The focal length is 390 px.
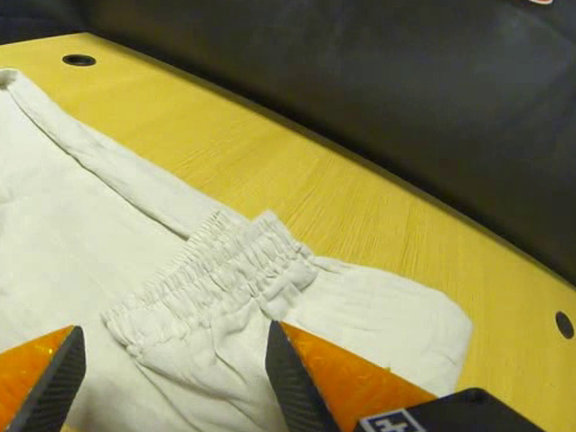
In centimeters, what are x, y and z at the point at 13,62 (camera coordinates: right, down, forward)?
(-41.7, -27.4, 43.1)

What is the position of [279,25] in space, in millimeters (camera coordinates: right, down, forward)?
(4, -296, 469)

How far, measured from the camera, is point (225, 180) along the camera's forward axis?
39.1 cm

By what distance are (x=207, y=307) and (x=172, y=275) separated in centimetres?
3.2

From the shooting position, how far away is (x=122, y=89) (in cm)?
47.0

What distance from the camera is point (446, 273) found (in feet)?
1.336

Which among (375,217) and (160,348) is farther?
(375,217)

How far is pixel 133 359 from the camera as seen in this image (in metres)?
0.187

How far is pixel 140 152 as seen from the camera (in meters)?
0.373

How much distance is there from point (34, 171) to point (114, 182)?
0.077 meters

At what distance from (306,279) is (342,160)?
29.9cm

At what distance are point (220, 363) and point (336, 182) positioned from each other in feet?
1.064

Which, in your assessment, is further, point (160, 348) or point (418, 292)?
point (418, 292)

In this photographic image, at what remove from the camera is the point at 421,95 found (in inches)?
18.39

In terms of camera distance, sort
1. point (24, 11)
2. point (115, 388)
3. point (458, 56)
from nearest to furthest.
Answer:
point (115, 388)
point (458, 56)
point (24, 11)

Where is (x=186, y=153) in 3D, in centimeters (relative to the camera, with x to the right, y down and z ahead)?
(-11.2, -7.9, 40.5)

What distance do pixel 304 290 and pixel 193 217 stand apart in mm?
117

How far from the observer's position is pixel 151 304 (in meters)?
0.205

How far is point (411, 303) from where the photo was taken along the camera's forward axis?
279 mm

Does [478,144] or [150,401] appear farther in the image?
[478,144]

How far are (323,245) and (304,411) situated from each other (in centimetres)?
26.9

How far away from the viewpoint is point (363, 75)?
479 mm

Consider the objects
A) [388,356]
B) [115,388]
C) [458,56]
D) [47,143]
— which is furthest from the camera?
[458,56]
